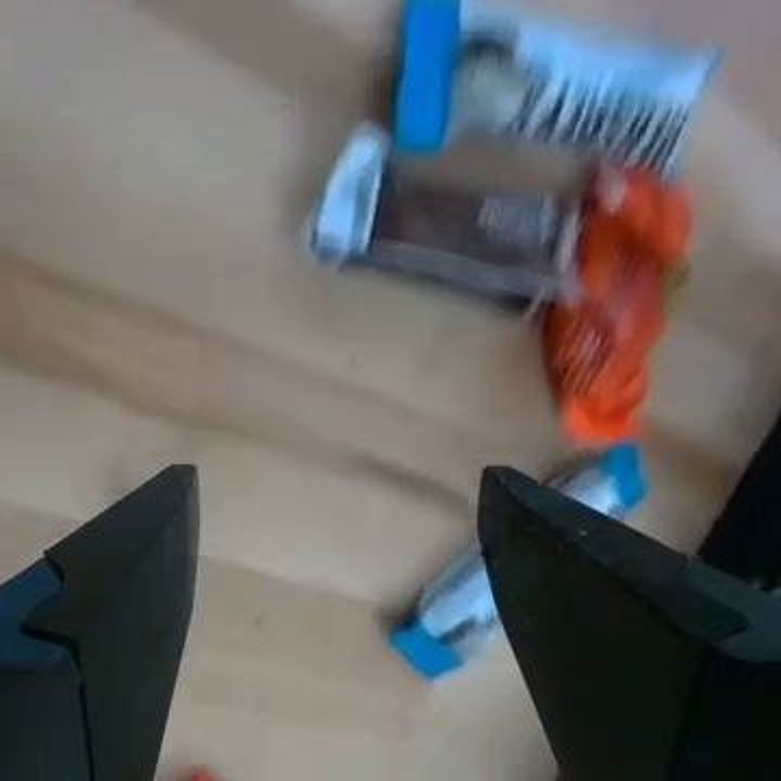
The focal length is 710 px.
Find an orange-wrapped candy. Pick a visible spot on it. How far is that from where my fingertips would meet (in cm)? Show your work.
Where the fingertips would meet: pixel (359, 506), depth ≈ 10.9 cm
Orange-wrapped candy: pixel (602, 328), depth ≈ 18.5 cm
Forward = object depth - fingertip depth = 18.5 - 10.9 = 7.6 cm
Right of the fingertips ≈ 7.1 cm
Down from the fingertips ≈ -3.4 cm
Total distance = √(forward² + right² + down²) = √(7.6² + 7.1² + (-3.4)²) = 10.9 cm
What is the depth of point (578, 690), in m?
0.08
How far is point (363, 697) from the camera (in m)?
0.22
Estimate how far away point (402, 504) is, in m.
0.20
